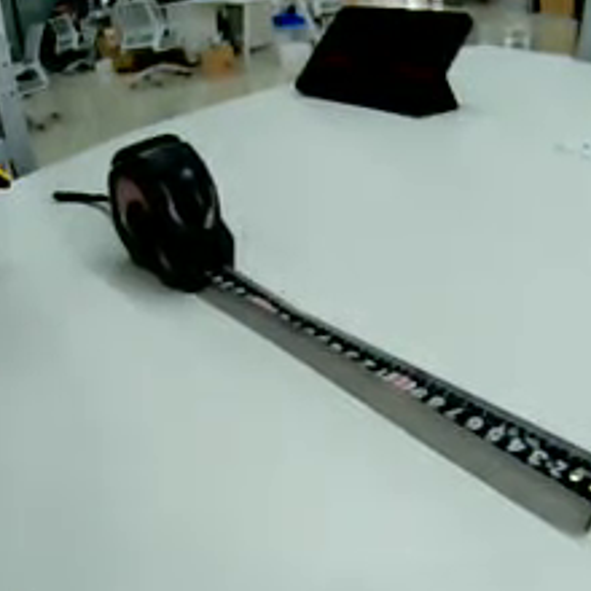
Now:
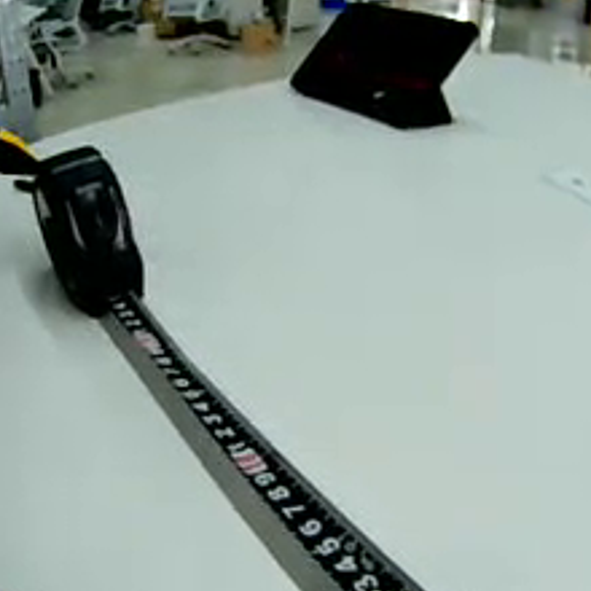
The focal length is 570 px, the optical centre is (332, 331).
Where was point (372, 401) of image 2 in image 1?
[481, 328]
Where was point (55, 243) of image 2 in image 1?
[140, 227]
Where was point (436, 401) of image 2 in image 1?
[533, 322]
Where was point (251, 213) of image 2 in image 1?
[308, 195]
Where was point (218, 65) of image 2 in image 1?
[182, 93]
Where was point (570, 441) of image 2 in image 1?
out of view
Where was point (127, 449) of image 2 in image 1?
[272, 396]
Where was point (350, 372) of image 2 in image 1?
[453, 308]
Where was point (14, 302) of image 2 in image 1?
[101, 288]
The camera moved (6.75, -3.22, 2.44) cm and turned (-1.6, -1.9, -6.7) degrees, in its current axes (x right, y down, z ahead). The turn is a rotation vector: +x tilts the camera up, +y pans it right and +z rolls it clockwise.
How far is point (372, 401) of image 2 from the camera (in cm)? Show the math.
Match in image 1: (481, 328)
Lens distortion: small
Without the rotation = (481, 328) rotated by (1.6, 1.9, 6.7) degrees = (502, 331)
Disparity in x = 502 - 372 = 130 px
Pixels from centre = 502 - 332 = 170 px
Depth = (focal length · move right - pixels from centre · move ahead) / disparity = (570 · 6.75 - 170 · 2.44) / 130 = (3847.5 - 414.8) / 130 = 3432.7 / 130 = 26.4 cm
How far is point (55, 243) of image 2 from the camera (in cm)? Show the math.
Match in image 1: (140, 227)
Lens distortion: too large to triangulate
Depth by eye ≈ 31.0 cm
